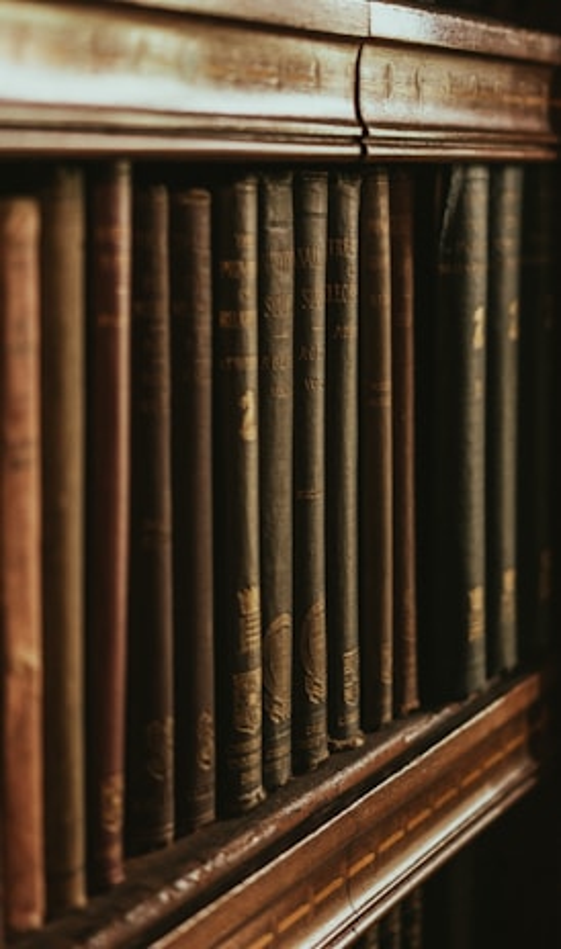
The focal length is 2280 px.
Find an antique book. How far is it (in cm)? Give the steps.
Pixel: (66, 526)
Edge pixels: (60, 164), (66, 907)
Size in pixels = sqrt((66 - 60)^2 + (907 - 164)^2) = 743 px
Actual size: about 22.5 cm
Distance = focal length * actual size / size in pixels = 2280 * 22.5 / 743 = 69.0 cm
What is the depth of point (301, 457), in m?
0.800
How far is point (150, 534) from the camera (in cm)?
73.0
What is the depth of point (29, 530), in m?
0.677
